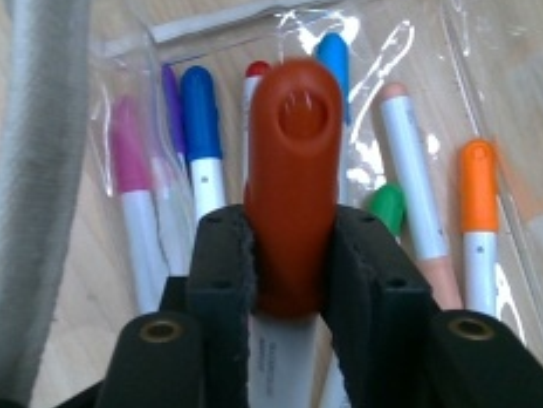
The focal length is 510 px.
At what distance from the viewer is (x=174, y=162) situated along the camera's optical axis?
237mm

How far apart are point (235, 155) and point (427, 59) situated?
0.115 m

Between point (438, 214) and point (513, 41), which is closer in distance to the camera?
point (438, 214)

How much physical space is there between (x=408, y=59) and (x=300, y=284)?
8.13 inches

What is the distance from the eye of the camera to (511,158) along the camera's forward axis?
0.893 feet

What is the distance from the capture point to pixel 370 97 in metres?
0.268

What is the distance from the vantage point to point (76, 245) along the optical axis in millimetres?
239

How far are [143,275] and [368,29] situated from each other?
0.172 meters

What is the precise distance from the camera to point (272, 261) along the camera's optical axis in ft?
0.329

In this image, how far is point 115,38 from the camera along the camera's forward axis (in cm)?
25.2

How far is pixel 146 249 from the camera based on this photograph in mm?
230

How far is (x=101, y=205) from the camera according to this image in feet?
0.800

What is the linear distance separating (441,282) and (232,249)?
0.179 meters

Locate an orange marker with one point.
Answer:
[289,200]

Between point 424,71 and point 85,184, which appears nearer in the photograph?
point 85,184

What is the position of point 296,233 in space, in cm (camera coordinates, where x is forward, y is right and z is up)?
(9.7, 0.5, -0.6)

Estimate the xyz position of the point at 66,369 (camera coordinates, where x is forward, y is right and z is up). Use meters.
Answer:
(0.231, -0.096, -0.077)

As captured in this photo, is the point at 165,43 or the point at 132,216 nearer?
the point at 132,216
